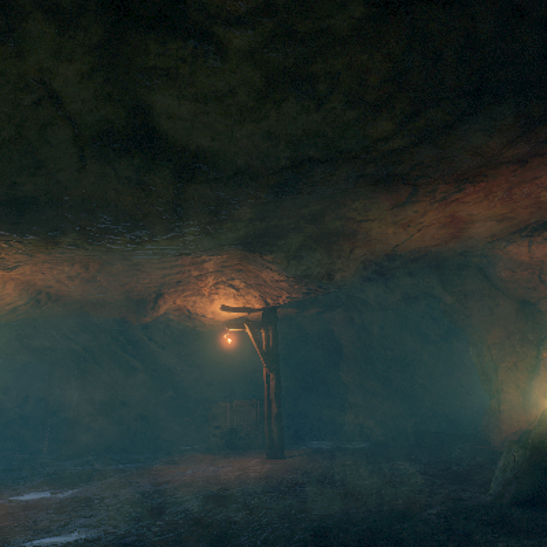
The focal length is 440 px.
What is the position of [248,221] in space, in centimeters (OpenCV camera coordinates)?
(-41, -96, 790)

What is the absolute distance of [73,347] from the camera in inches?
802

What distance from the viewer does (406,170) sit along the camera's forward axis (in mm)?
6280

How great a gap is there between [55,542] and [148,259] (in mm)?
6183

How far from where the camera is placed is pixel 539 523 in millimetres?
5664

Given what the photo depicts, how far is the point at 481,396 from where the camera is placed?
2020cm

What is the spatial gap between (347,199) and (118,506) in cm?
768

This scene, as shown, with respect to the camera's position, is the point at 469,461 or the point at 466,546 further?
the point at 469,461

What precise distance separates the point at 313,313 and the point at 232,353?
6008 millimetres

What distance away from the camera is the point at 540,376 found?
10684 mm

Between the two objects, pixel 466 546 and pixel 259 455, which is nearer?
pixel 466 546

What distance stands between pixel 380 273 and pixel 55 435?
20.4m

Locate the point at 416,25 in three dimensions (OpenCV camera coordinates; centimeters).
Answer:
(128, -222, 365)

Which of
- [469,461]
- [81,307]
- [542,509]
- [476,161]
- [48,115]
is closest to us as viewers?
[48,115]

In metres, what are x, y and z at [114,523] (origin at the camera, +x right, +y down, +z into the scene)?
(-2.71, 4.30, 8.30)

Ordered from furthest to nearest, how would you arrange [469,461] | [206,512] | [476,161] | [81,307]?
1. [81,307]
2. [469,461]
3. [206,512]
4. [476,161]

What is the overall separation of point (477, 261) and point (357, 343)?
21.7 feet

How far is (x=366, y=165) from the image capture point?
5.93 meters

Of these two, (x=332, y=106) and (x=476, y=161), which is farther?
(x=476, y=161)

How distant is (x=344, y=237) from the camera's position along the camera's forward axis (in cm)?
900

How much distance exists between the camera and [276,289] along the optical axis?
1329 cm

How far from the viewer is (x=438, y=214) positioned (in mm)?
8053

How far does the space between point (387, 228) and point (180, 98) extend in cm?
520
